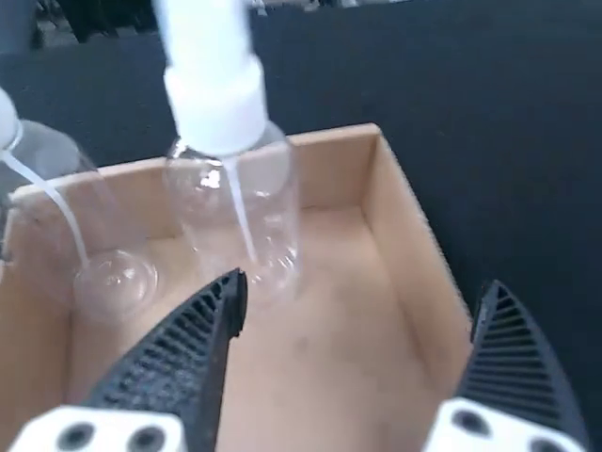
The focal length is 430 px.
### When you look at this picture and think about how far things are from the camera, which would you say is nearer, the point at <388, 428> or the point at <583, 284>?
the point at <388, 428>

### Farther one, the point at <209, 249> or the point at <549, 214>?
the point at <549, 214>

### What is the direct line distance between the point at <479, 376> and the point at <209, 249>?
0.100 m

